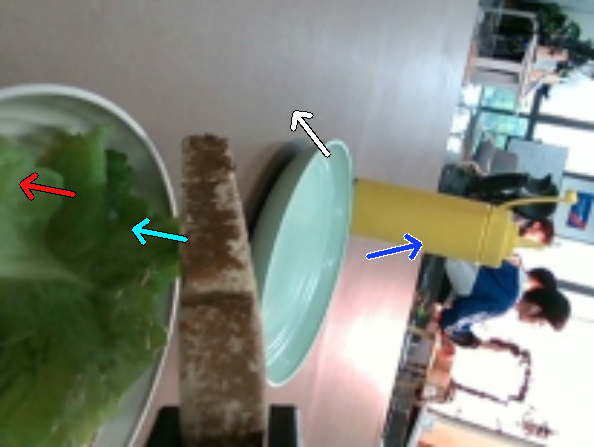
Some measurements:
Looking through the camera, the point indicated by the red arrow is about 192 millimeters away.
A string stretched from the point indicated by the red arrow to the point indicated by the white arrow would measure 316 millimeters.
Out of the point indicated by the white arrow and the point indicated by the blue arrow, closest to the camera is the point indicated by the white arrow.
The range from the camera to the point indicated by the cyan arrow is 237 millimeters.
